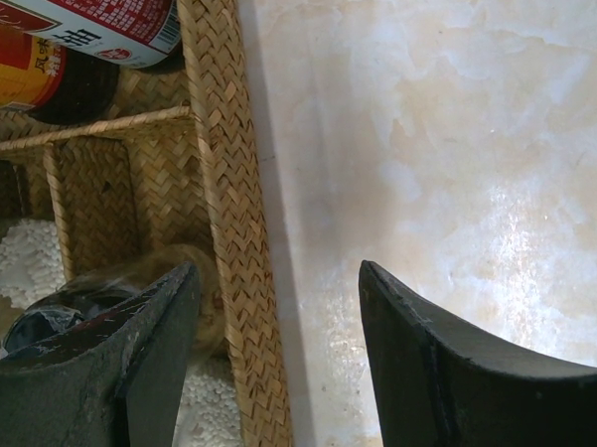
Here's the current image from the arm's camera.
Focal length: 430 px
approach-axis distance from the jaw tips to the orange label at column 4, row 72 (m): 0.090
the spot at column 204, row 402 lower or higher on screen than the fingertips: lower
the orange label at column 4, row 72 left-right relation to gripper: left
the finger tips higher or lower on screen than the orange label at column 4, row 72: lower
